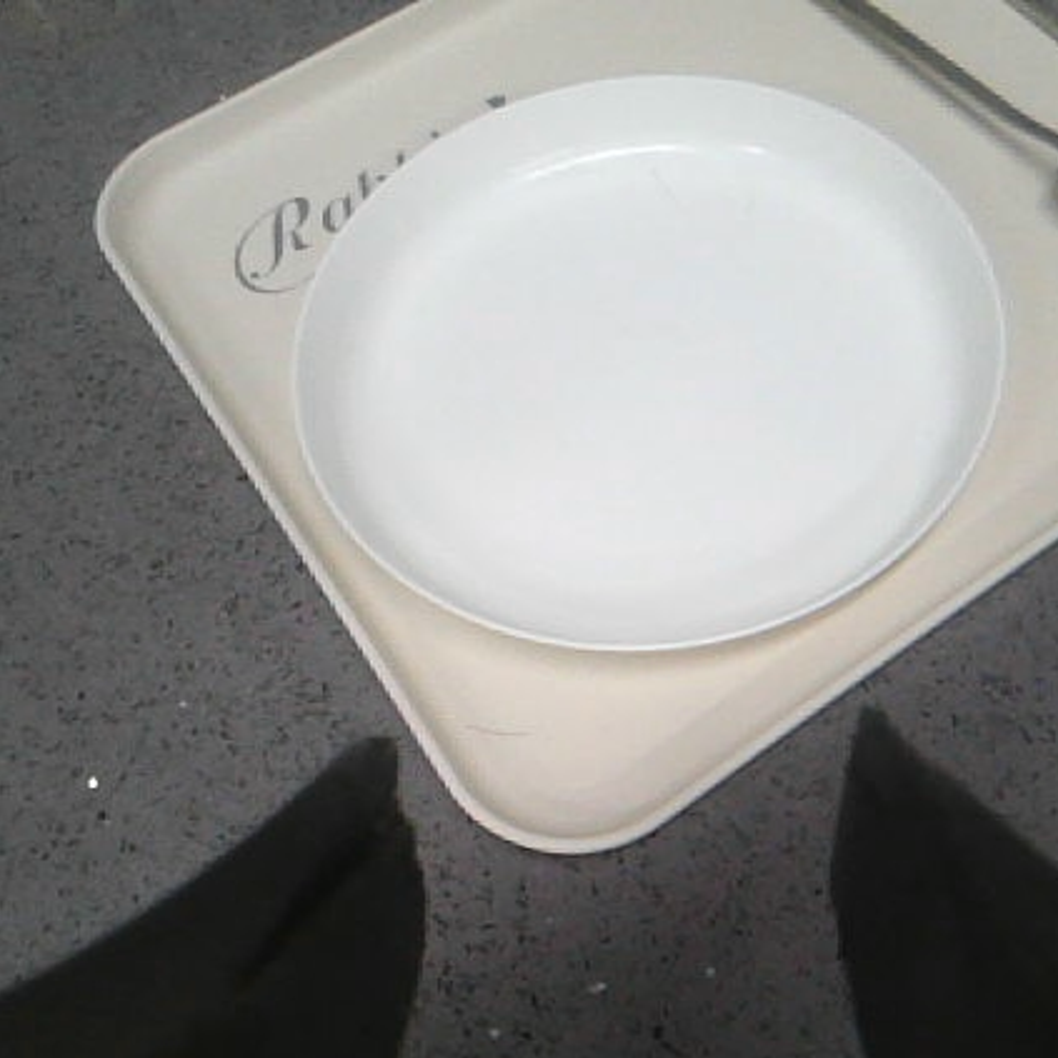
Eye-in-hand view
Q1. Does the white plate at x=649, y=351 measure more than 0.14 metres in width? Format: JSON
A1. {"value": true}

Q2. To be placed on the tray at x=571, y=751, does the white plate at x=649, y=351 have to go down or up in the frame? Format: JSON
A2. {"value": "down"}

